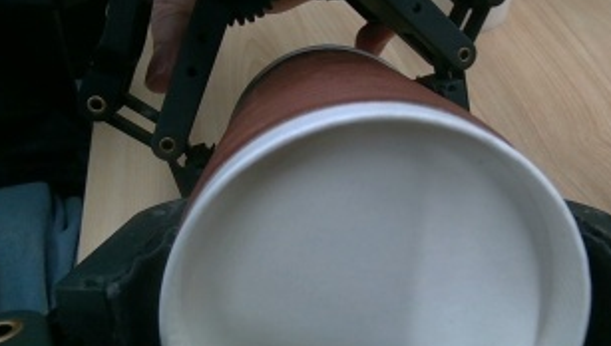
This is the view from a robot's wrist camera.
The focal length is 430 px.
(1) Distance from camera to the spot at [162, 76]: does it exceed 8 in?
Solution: No
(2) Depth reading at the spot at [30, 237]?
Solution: 9.9 in
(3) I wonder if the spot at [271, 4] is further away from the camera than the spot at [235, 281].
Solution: Yes
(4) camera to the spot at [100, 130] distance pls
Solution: 12.7 in
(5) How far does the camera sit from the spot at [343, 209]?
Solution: 2.6 in
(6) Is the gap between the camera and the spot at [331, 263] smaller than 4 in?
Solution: Yes
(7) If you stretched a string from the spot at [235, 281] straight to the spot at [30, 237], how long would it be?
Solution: 9.3 in
